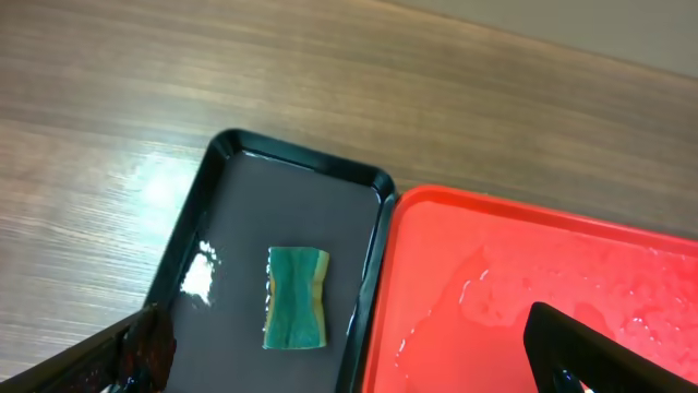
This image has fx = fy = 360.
What's the as-the-crow-flies distance from the sponge seen at x=297, y=297 to the black-rimmed dark tray seen at x=218, y=251?
a: 3.8 in
b: 2.6 in
c: 1.7 in
d: 5.6 in
a
Let me know the length of the sponge.
a: 6.0 in
b: 2.1 in
c: 3.5 in
c
Tell me if the sponge would slide into a 1 in opening without touching the sides.
a: No
b: Yes
a
Need depth of the sponge from the camera.
a: 21.1 in
b: 35.2 in
c: 12.6 in
c
